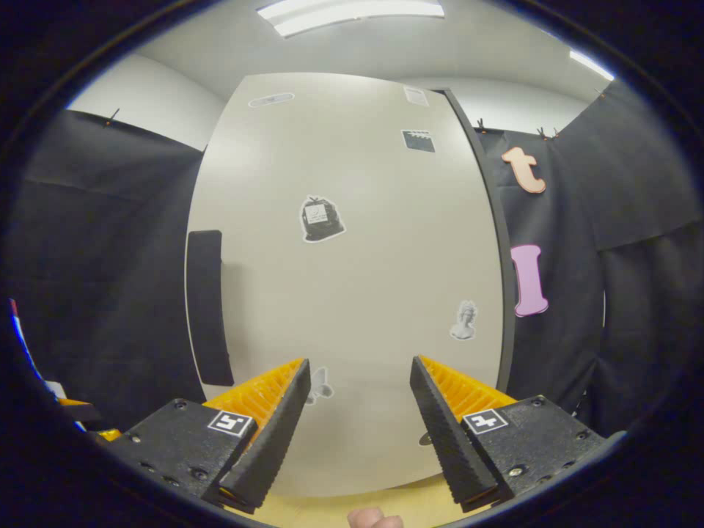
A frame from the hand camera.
<question>What is the Euclidean distance between the surface at (479,173) and the surface at (556,260)?</question>
<answer>Close to 78.7 centimetres.</answer>
<question>Checking: how far is the surface at (479,173) from my camera right now?</question>
<answer>28.3 centimetres from the camera.</answer>
<question>camera to the surface at (449,256) distance pls</question>
<answer>It's 26.6 centimetres away.</answer>
